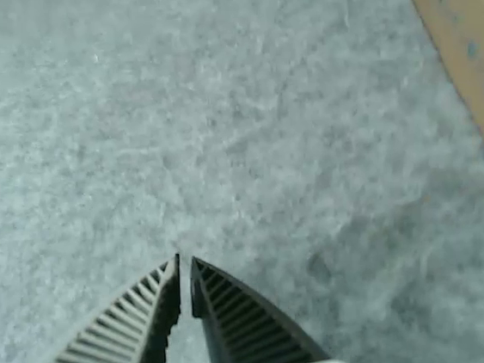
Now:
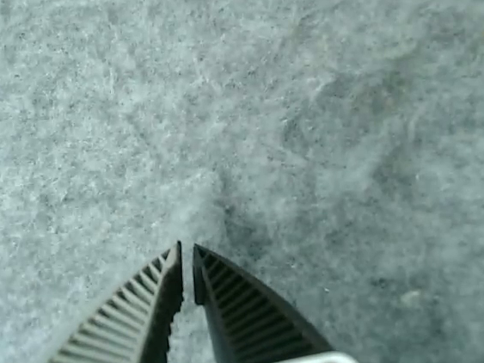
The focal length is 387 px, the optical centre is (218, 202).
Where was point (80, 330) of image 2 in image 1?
on the gripper
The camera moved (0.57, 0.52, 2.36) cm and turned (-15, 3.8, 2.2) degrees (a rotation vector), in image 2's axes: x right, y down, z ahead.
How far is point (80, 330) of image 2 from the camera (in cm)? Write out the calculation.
In image 1: it moves with the camera, so can't triangulate
Depth by eye ≈ 9.4 cm
